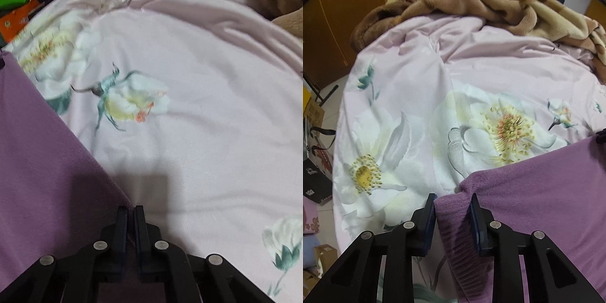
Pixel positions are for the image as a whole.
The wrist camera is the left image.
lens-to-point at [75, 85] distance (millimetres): 173
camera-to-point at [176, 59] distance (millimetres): 178
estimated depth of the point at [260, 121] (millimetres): 150
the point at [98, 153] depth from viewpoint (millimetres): 147
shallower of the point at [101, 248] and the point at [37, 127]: point at [101, 248]
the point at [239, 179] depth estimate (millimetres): 135
